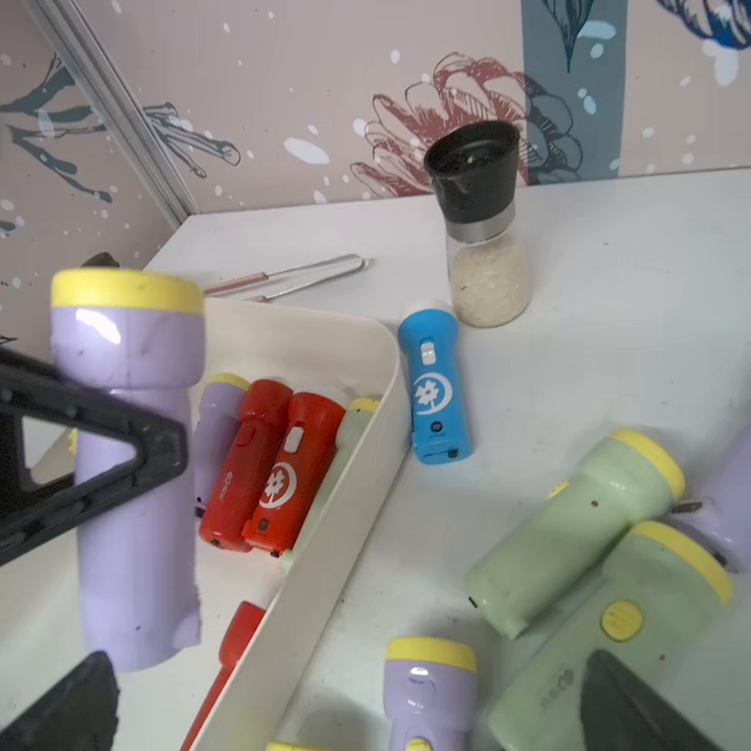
(1) To avoid crossing, the arm entering from the image's right edge should take which object, the blue torch at (433, 391) or the lilac torch at (139, 567)?
Solution: the blue torch
(2) Packing a shelf left to right in the order shown in the photo, does the lilac torch at (139, 567) go in after or before the pale green torch at (652, 573)?
Solution: before
(3) To separate the blue torch at (433, 391) from the gripper, is it good advice to move the blue torch at (433, 391) toward the camera image's right?
Solution: yes
(4) To centre the pale green torch at (652, 573) in the next shot, should the wrist yaw right or left?
Solution: right
